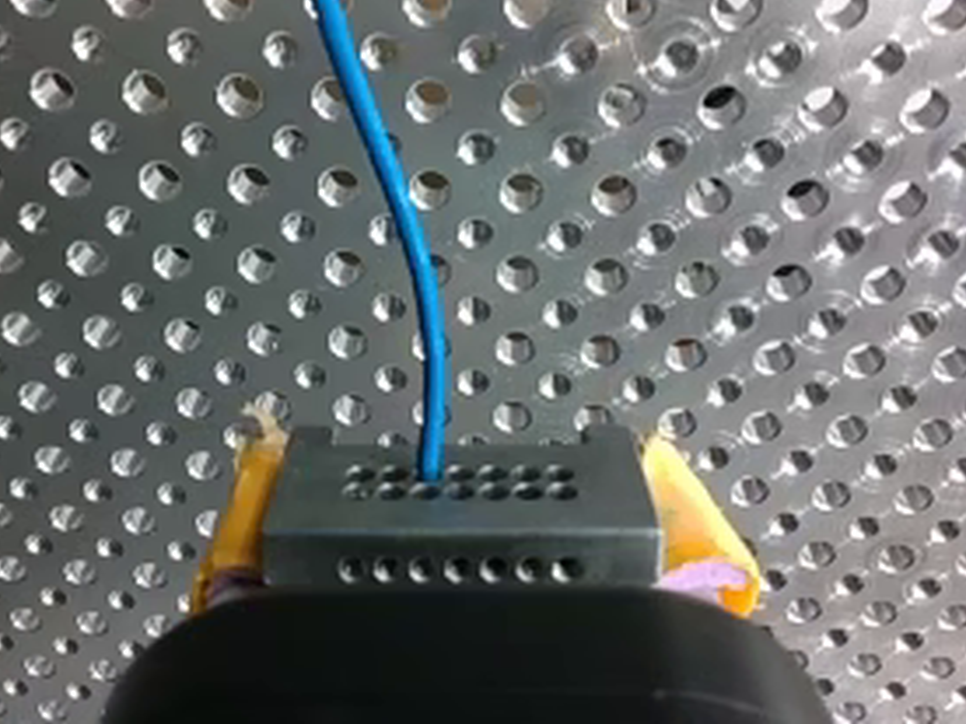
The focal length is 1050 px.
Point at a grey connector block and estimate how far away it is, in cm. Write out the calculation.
Pixel: (533, 519)
Endpoints: (271, 507), (652, 507)
Size in the image = 652 − 271 = 381 px
True size ≈ 4.3 cm
Depth = focal length × true size / size in the image = 1050 × 4.3 / 381 = 11.9 cm
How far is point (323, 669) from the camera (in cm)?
8.3
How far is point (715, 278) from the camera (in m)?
0.24
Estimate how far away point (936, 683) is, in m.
0.30
